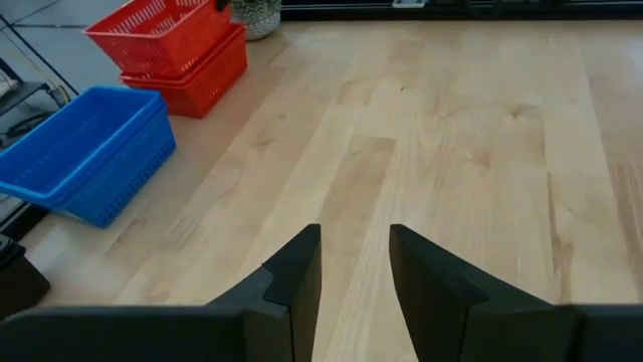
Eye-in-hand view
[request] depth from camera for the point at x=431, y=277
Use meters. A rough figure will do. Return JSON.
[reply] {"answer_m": 0.07}
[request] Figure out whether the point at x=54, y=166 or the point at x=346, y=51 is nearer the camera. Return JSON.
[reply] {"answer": "point at x=54, y=166"}
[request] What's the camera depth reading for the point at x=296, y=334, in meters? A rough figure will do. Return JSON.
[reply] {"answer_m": 0.07}
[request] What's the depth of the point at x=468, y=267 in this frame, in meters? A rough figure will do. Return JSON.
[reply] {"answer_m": 0.07}
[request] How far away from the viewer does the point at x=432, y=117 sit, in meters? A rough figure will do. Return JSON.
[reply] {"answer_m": 0.37}
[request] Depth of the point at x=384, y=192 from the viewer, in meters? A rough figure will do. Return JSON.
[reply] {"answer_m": 0.31}
